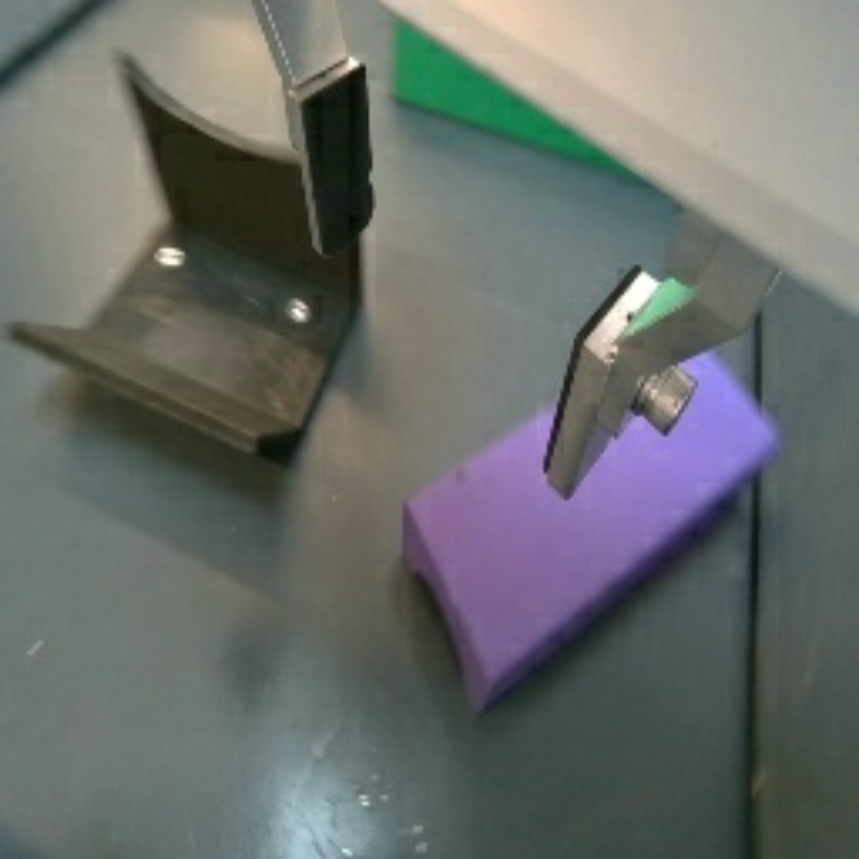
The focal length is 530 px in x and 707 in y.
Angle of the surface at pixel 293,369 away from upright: 89°
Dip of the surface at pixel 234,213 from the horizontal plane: 90°
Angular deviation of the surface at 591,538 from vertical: 89°
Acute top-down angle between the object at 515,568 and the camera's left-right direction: 30°
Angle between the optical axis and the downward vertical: 34°
